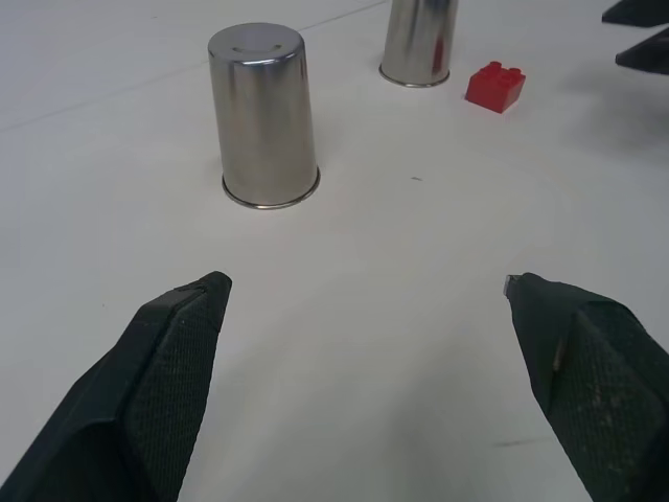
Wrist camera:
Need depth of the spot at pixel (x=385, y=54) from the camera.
13.0 inches.
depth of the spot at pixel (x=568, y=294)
3.1 inches.
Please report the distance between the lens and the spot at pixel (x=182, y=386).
2.9 inches.
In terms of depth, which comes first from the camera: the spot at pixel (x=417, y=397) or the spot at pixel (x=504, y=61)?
The spot at pixel (x=417, y=397).
